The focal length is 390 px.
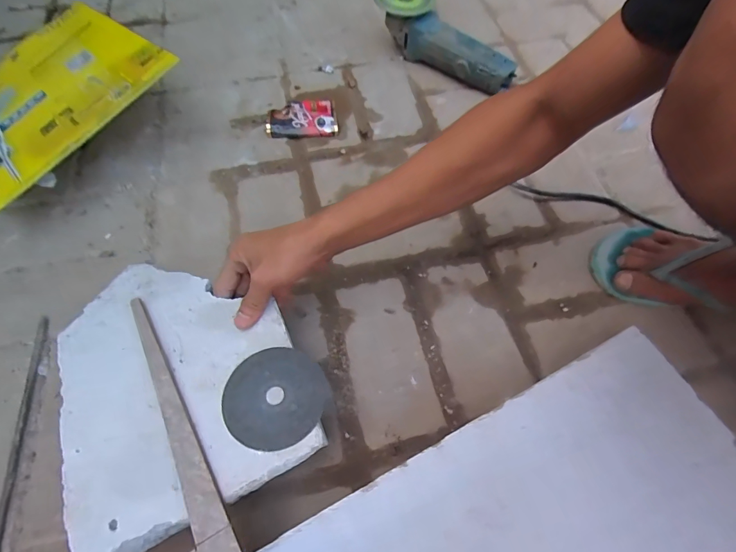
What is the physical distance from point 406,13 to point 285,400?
61.8 cm

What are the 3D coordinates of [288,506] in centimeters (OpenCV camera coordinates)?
(-7.4, 21.6, 36.1)

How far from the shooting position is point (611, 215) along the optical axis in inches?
20.17

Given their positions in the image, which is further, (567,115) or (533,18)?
(533,18)

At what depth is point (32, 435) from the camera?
0.39 meters

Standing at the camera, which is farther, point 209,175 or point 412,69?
point 412,69

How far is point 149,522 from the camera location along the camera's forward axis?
0.960 ft

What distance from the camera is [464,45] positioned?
0.60 m

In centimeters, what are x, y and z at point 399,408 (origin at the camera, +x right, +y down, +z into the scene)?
(3.3, 14.1, 40.7)

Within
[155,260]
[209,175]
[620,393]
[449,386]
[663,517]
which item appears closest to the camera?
[663,517]

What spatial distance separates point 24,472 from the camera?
37.7 cm

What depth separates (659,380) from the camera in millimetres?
337

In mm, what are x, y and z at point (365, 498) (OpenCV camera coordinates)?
(-2, 175, 301)

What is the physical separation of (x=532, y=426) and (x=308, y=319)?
259 mm

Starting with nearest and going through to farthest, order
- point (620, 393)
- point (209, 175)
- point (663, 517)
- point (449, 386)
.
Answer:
point (663, 517)
point (620, 393)
point (449, 386)
point (209, 175)

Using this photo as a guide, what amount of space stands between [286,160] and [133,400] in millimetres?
376

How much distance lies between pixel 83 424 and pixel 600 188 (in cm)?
66.2

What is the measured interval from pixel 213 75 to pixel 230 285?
1.518ft

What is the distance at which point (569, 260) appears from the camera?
0.48m

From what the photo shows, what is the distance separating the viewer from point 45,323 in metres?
0.46

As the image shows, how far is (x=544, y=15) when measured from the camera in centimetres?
71.5

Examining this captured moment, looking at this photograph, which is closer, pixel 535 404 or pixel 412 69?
pixel 535 404

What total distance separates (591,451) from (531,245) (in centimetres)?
26.2
